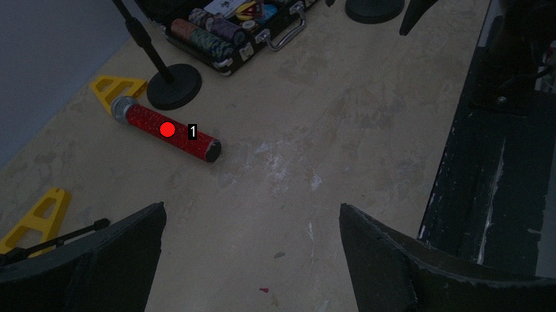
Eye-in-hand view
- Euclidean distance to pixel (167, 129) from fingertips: 36.9 centimetres
